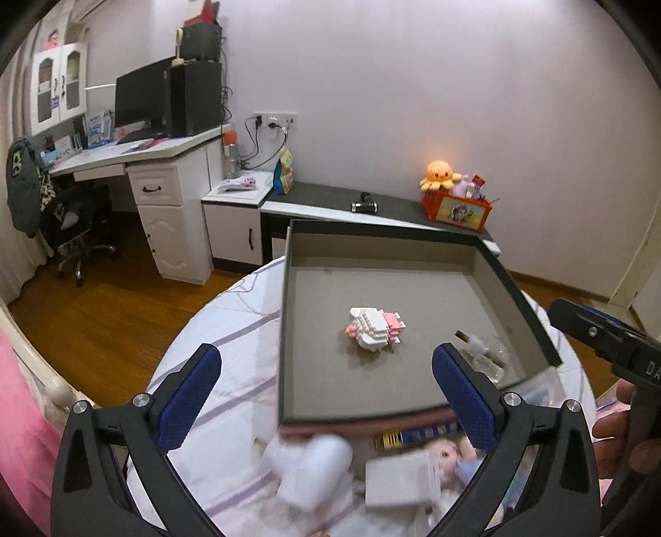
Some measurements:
[request] What distance separates the point at (248,434) from the camera?
[reply] About 0.165 m.
[request] the spot near (413,393) vs the spot near (399,479), which is further away
[reply] The spot near (413,393).
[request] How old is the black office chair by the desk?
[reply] Can't tell from the photo.
[request] How much further from the camera does the spot near (486,351) appear to be than the spot near (314,463)?
[reply] About 0.096 m.
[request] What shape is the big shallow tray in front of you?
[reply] It is rectangular, with raised sides.
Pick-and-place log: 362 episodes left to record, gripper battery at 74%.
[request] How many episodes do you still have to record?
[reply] 362 episodes
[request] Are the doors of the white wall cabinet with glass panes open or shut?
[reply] They're shut.
